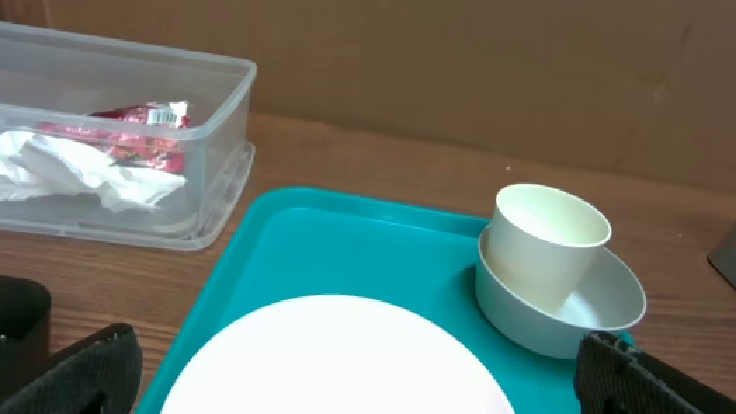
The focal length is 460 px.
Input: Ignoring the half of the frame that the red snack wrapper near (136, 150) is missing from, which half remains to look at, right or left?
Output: Left.
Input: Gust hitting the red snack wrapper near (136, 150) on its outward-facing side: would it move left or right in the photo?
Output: Right.
